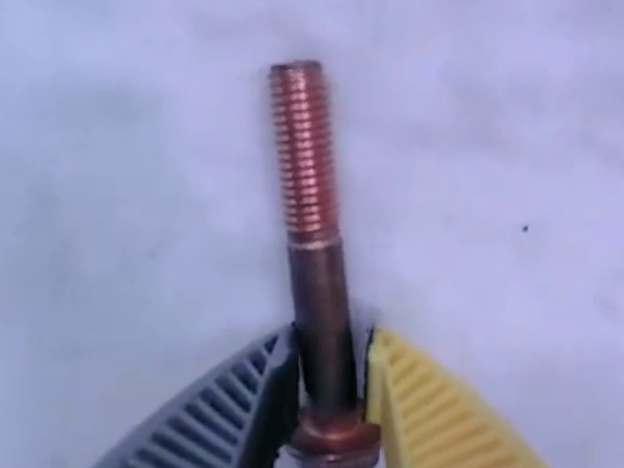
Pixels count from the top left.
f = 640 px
### How far from the camera would you say the point at (360, 70) is?
A. 0.11 m
B. 0.50 m
C. 0.05 m
D. 0.23 m
A. 0.11 m

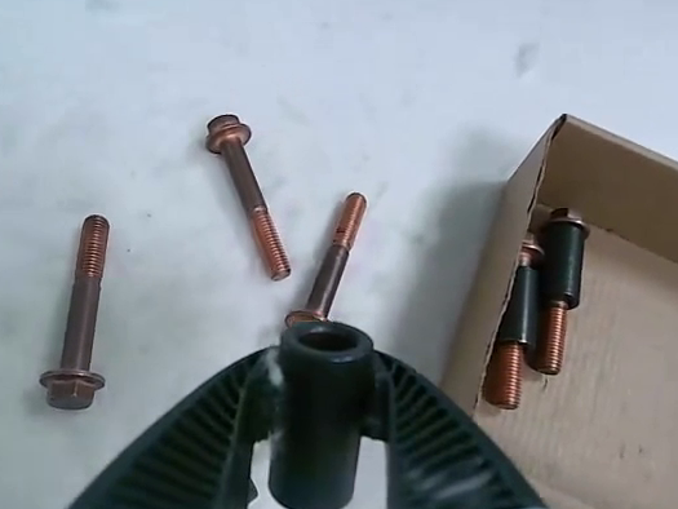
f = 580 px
### How far from the camera would you say the point at (586, 160) is?
A. 0.46 m
B. 0.25 m
B. 0.25 m

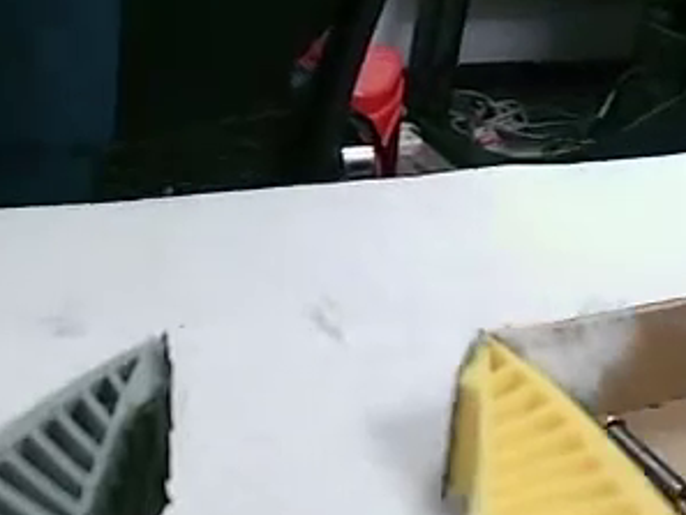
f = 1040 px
### How far from the camera would you say the point at (601, 86) is?
A. 2.74 m
B. 1.48 m
C. 5.05 m
A. 2.74 m

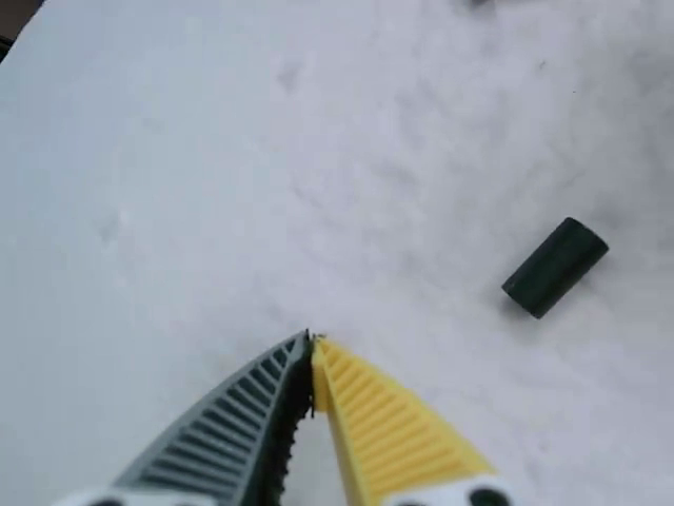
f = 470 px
### How far from the camera would you say the point at (63, 255) is?
A. 0.31 m
B. 0.60 m
C. 0.16 m
A. 0.31 m

